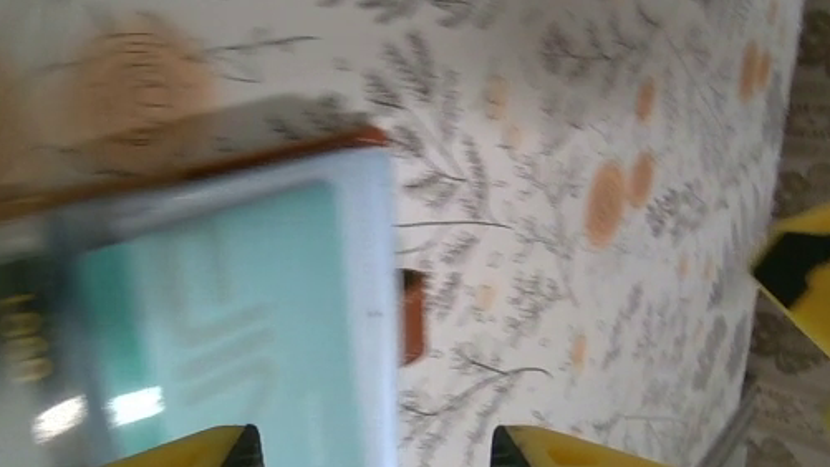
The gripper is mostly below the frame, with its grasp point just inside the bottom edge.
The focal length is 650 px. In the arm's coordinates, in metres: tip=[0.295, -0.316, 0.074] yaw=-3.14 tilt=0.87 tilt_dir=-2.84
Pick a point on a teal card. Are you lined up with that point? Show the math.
Teal card: at (229, 351)
Where the gripper would land if lowered straight down: (193, 364)
Gap right in the image ≈ 0.008 m
Gap up in the image ≈ 0.000 m
Image right, in the arm's axes = (cos(yaw), sin(yaw)) = (cos(-3.14), sin(-3.14)) = (-1.000, -0.002)
Image up, in the arm's axes = (-sin(yaw), cos(yaw)) = (0.002, -1.000)
Move = gap right × image right + gap up × image up = 0.008 × (-1.000, -0.002) + 0.000 × (0.002, -1.000) = (-0.008, 0.000) m
Goal = tip + move = (0.295, -0.316) + (-0.008, 0.000) = (0.287, -0.316) m
Length of the move = √((-0.008)² + 0.000²) = 0.008 m
Lined up (within 0.02 m)? 0.008 < 0.02, so yes
